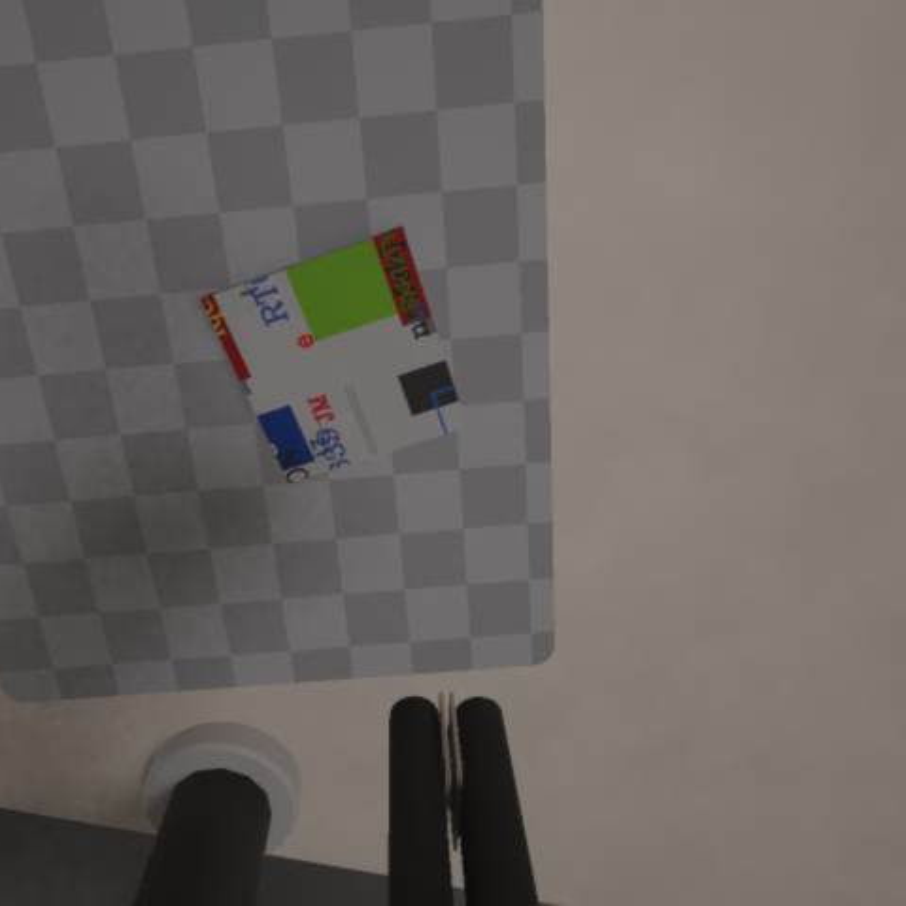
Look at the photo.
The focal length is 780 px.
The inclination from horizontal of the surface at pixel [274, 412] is 10 deg.
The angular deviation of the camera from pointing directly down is 21 deg.
